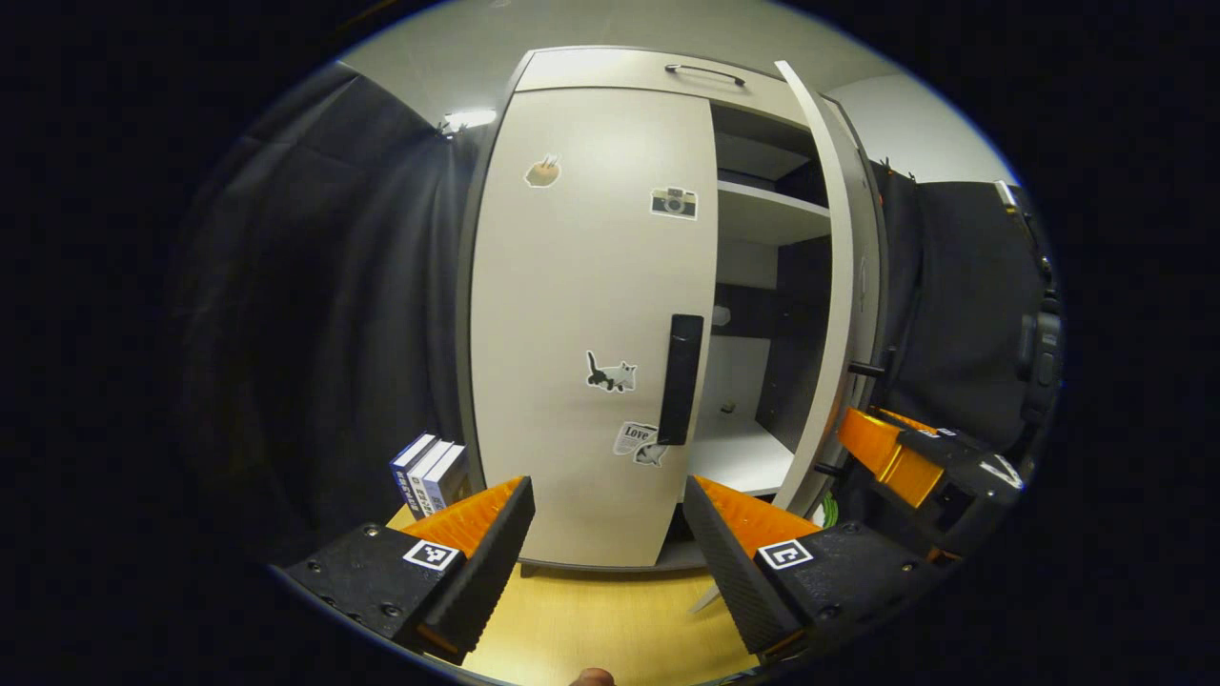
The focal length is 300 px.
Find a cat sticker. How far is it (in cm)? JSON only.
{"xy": [612, 379], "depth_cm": 31.5}
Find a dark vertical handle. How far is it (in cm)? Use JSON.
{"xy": [688, 322], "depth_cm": 26.6}
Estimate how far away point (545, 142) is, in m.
0.270
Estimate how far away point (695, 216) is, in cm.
28.3
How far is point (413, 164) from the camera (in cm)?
66.5
